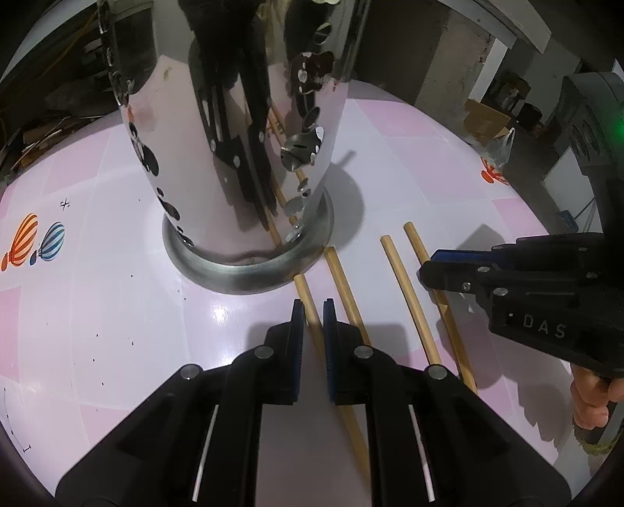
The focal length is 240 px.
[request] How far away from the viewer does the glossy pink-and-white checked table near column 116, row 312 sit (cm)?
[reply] About 11.1 cm.
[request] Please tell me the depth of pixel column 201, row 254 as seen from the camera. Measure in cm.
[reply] Roughly 12.2 cm.
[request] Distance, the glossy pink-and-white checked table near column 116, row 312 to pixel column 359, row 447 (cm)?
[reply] It comes to 16.7 cm.
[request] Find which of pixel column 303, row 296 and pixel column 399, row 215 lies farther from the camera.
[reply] Looks like pixel column 399, row 215.
